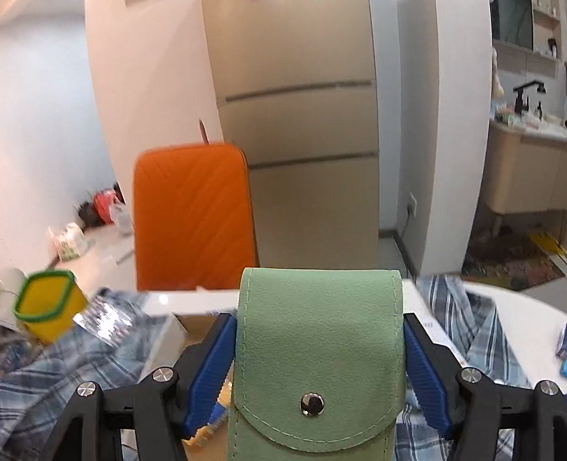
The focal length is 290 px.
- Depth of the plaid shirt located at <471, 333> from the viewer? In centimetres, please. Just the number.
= 27.8
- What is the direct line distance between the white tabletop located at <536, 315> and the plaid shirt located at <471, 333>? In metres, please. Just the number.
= 0.133
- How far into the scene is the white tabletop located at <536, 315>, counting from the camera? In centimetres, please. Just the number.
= 27.6
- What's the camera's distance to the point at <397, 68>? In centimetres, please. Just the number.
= 119.1
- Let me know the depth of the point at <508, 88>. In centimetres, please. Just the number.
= 109.3
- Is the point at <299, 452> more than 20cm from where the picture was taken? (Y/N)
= N.
